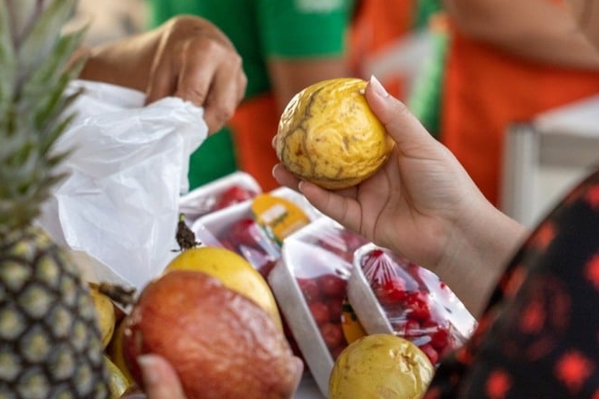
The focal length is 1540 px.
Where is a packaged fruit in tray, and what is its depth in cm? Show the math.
Position in the image: (318, 292)
Edge pixels: (318, 220), (324, 395)
Size in pixels = √((324 − 318)² + (395 − 220)²) = 175 px
Actual size ≈ 14.9 cm
Depth = focal length × actual size / size in pixels = 1540 × 14.9 / 175 = 131.1 cm
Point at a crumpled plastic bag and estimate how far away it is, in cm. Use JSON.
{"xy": [96, 167], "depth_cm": 127.4}
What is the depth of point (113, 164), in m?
1.27
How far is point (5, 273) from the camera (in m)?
0.93
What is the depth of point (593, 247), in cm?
89.2
